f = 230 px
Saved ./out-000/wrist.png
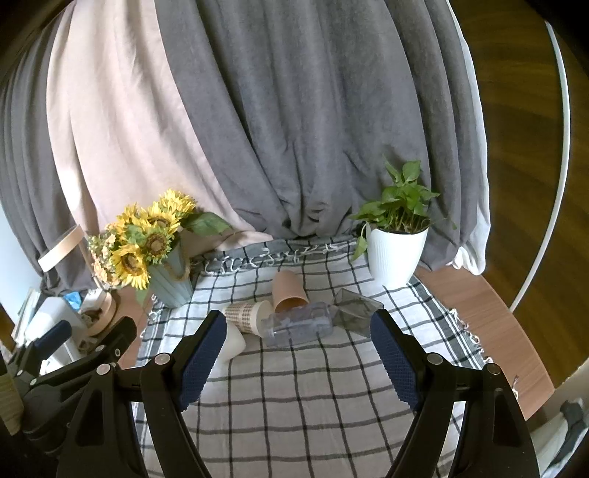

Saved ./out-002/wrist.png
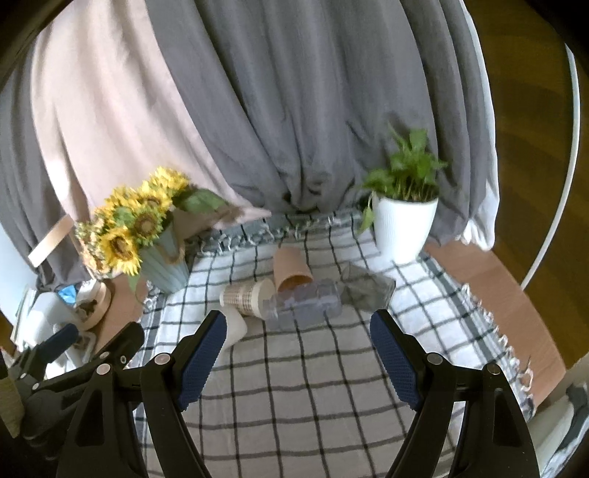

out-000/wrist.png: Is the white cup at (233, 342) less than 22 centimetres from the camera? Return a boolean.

False

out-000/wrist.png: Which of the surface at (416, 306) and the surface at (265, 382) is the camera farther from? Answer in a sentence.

When the surface at (416, 306) and the surface at (265, 382) are compared by camera distance, the farther is the surface at (416, 306).

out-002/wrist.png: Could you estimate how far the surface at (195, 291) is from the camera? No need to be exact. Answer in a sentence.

The surface at (195, 291) lies at roughly 48 centimetres from the camera.

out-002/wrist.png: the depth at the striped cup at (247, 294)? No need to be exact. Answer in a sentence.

The depth at the striped cup at (247, 294) is 38 centimetres.

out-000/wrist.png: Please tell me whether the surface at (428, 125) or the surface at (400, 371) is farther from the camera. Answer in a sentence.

Checking the surface at (428, 125) against the surface at (400, 371), the farther from the camera turns out to be the surface at (428, 125).

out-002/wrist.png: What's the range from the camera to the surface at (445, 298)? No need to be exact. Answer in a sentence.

Seen from the camera, the surface at (445, 298) lies at a depth of 36 centimetres.

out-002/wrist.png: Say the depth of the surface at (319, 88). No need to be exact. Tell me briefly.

The depth at the surface at (319, 88) is 34 centimetres.

